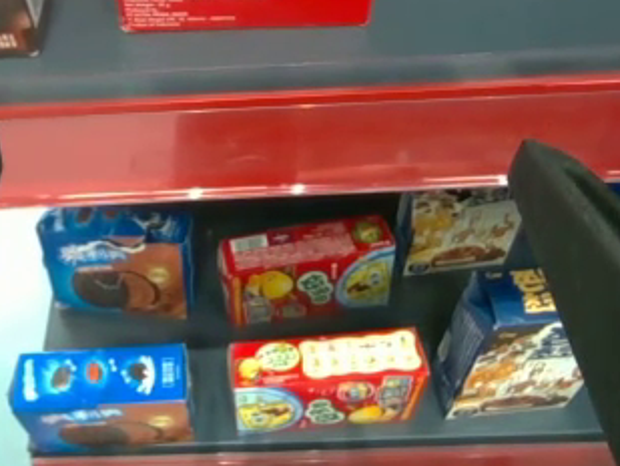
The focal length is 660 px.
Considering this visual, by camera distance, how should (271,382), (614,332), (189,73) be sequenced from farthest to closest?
(271,382) → (189,73) → (614,332)

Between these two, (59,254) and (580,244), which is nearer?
(580,244)

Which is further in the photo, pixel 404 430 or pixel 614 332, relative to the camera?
pixel 404 430

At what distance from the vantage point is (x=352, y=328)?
52.6 centimetres

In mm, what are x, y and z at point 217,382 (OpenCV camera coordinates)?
(-72, 114, 502)

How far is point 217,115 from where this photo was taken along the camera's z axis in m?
0.210

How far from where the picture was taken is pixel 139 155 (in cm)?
21.4

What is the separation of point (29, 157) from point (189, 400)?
272 millimetres

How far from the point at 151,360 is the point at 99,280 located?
0.344 feet

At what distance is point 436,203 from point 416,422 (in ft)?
0.517

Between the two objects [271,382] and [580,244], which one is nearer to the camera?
[580,244]

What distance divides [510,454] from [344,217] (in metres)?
0.206

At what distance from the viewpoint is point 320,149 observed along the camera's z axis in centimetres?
22.2

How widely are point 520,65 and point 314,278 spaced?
299mm

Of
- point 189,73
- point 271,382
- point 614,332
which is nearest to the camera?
point 614,332

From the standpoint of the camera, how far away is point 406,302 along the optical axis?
54.4 cm

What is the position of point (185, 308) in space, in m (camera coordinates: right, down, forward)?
(-0.102, 0.061, 0.527)

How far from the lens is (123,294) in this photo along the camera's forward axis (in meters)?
0.515

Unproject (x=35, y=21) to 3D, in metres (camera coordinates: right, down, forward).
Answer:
(-0.093, -0.072, 0.208)

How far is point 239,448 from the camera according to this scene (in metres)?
0.476

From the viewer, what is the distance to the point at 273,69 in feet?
0.690

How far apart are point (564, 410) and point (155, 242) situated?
317mm

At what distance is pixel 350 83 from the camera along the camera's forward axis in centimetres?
21.6
